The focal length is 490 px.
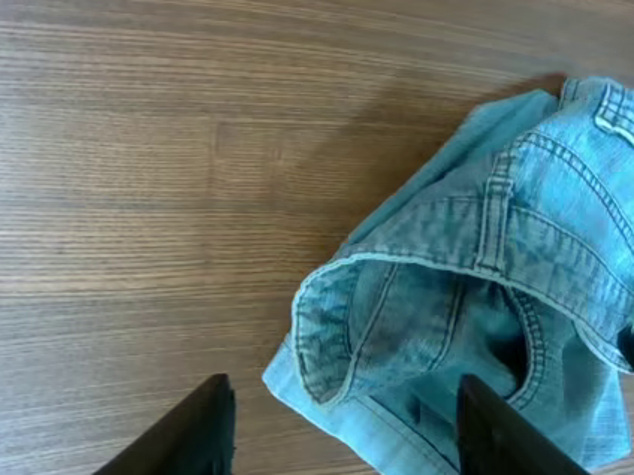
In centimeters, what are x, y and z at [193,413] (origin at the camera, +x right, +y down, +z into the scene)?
(-1.9, 2.7, 7.8)

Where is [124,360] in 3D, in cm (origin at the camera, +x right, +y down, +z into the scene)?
(-10.7, 6.9, 28.1)

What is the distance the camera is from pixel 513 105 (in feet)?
0.996

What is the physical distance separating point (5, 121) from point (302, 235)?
16.3 centimetres

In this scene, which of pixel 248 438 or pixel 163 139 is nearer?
pixel 163 139

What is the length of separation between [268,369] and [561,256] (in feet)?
0.598

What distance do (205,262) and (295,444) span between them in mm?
136

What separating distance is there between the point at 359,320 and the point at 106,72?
18.6 centimetres

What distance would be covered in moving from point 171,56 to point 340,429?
0.248 m

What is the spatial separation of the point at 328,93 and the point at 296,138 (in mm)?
33

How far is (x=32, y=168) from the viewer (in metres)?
0.252

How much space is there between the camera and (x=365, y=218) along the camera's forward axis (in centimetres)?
30.6

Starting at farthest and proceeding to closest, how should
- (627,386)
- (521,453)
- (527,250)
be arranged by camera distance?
(627,386) → (527,250) → (521,453)

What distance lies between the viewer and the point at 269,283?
297 millimetres

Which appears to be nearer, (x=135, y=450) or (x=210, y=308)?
(x=135, y=450)

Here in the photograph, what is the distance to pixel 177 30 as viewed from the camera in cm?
26.0

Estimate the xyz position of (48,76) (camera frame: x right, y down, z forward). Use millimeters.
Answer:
(-133, -80, 248)

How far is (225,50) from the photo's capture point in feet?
0.879

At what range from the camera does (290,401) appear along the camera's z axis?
12.12 inches

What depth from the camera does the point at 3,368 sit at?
0.264 metres

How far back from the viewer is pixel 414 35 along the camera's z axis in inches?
11.67

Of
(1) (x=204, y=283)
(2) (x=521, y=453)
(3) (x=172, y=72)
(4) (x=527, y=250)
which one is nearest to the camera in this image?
(2) (x=521, y=453)

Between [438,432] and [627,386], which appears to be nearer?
[438,432]
